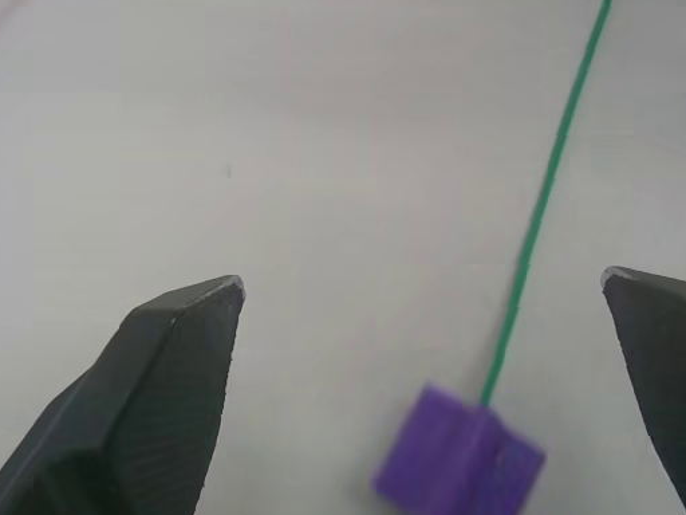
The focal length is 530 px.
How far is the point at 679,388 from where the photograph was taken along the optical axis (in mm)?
74

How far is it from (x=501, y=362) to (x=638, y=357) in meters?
0.052

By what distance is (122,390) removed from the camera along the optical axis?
6.3 centimetres

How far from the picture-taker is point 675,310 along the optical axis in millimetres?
75

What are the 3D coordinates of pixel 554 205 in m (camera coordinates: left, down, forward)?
(-0.067, -0.016, 0.164)

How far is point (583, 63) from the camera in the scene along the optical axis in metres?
0.193

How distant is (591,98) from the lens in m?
0.184

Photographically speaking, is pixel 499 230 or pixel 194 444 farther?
pixel 499 230

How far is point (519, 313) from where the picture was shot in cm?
14.6

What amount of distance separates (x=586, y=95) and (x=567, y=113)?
0.012 m

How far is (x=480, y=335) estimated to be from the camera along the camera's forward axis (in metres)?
0.144

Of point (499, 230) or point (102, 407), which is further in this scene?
point (499, 230)

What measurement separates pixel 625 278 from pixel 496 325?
5.6 centimetres

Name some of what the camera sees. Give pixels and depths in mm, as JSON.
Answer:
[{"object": "purple block", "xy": [460, 474], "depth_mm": 114}]

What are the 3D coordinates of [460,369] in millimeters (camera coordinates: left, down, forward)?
(-31, 30, 139)

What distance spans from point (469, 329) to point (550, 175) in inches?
2.48

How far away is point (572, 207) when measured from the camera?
16.3 cm

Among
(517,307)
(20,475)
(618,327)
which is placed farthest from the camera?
(517,307)
